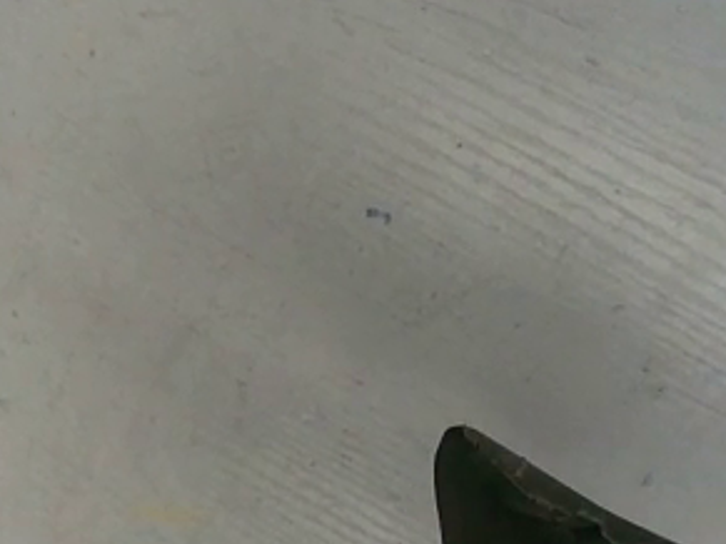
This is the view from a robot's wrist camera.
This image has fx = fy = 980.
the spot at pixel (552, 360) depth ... 261 mm
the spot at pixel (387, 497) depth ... 269 mm
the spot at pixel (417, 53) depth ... 266 mm
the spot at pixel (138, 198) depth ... 281 mm
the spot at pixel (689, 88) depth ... 255 mm
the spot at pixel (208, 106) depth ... 277 mm
